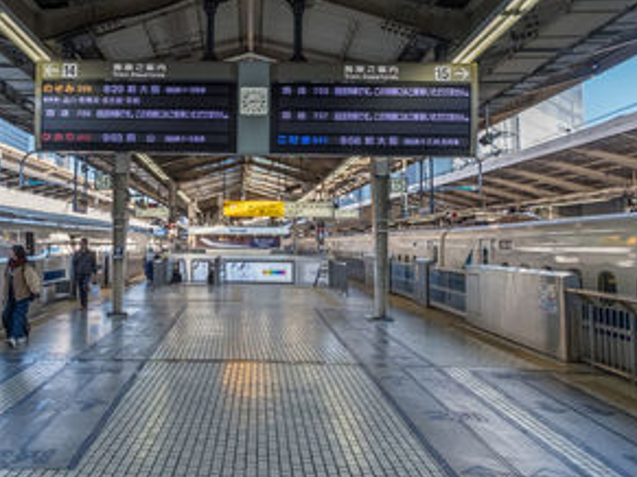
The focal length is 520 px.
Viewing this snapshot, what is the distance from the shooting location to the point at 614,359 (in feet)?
26.4

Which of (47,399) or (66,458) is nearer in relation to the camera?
(66,458)

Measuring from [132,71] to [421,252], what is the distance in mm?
13108

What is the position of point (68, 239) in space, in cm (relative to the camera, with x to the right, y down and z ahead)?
(-945, 5, 1844)

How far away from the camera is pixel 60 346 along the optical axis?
26.9 feet

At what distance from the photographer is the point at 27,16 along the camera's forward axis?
7.81 meters

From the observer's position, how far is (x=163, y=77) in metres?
8.29

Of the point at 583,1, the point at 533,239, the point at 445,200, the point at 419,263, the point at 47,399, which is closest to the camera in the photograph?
the point at 47,399

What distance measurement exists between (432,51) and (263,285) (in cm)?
1231

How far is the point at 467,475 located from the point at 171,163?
18.2 m

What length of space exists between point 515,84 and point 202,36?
21.0ft

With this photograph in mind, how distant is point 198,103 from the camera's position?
8374mm

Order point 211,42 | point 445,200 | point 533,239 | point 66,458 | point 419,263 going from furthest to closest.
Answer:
point 445,200 → point 419,263 → point 533,239 → point 211,42 → point 66,458

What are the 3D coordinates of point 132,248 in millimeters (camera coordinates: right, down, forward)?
(-10261, 549, 27308)

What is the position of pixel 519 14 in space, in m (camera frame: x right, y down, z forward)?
(2.47, -2.85, 7.10)

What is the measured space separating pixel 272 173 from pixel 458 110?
20196 mm

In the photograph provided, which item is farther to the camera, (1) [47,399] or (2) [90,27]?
(2) [90,27]

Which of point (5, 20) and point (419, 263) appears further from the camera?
point (419, 263)

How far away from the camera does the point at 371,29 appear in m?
10.2

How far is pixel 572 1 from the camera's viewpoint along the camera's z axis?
738 centimetres

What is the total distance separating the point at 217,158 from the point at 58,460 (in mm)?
19072

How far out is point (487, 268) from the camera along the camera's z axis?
1097 cm

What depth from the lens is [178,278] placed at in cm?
2118
